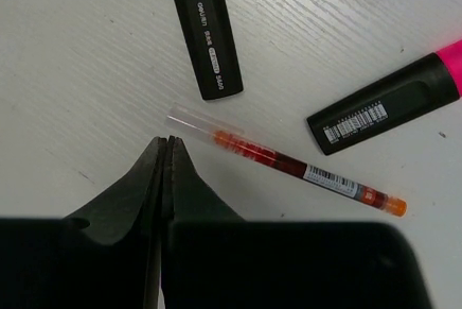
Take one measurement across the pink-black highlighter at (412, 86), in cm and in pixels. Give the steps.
Actual size ~ 2.6 cm
Edges: (403, 68), (425, 113)
Size in pixels = sqrt((425 - 403)**2 + (113 - 68)**2) = 50 px
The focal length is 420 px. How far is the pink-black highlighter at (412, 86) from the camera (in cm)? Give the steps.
Distance from the camera = focal length * actual size / size in pixels = 420 * 2.6 / 50 = 21.8 cm
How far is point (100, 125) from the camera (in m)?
0.26
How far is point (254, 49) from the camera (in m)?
0.23
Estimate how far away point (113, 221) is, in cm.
7.5
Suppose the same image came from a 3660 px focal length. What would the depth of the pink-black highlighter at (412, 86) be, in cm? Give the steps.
Distance from the camera = focal length * actual size / size in pixels = 3660 * 2.6 / 50 = 190.3 cm
